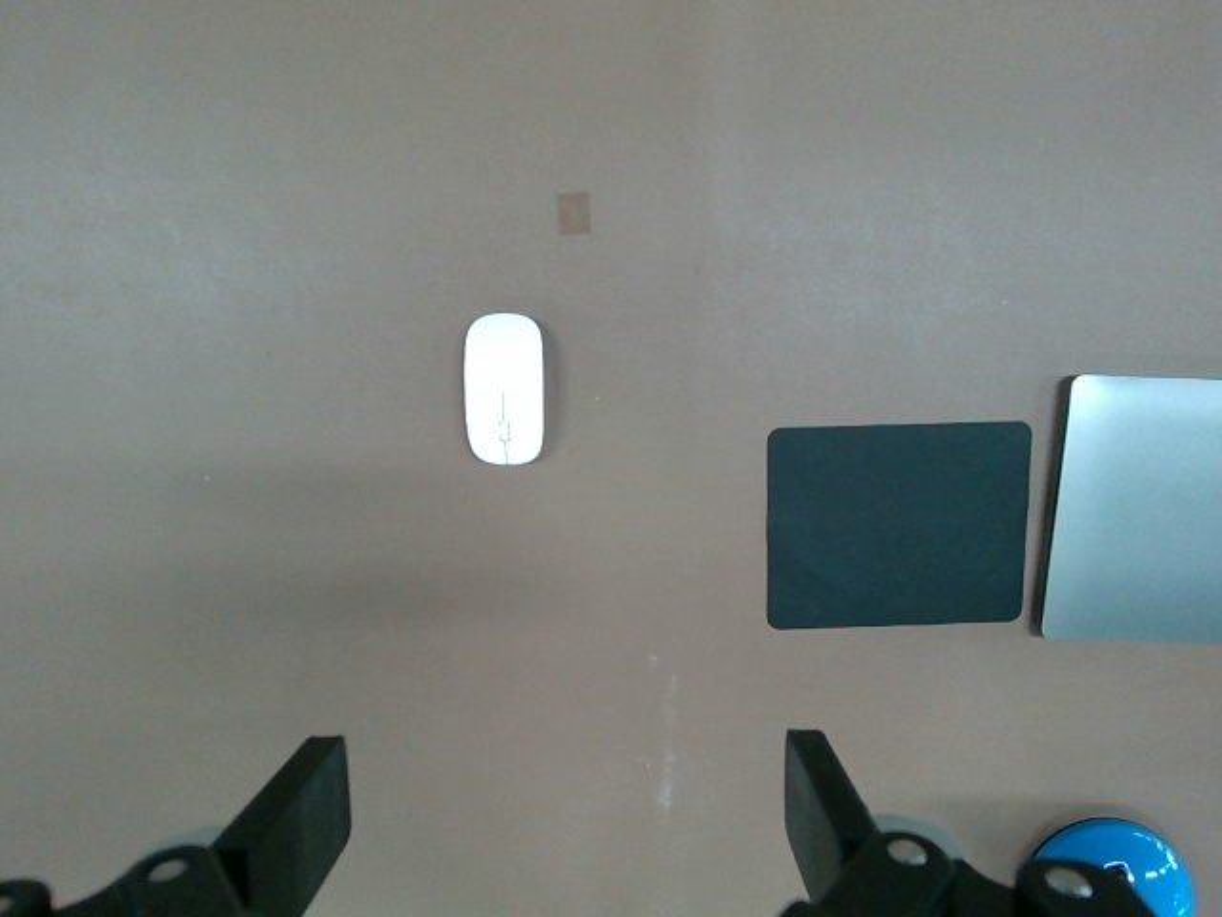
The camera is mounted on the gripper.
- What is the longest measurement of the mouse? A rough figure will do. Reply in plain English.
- A ruler laid along the mouse would read about 113 millimetres.
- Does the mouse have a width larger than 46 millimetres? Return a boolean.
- true
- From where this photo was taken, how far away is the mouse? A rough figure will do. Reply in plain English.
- Relative to the camera, the mouse sits at a depth of 550 millimetres.
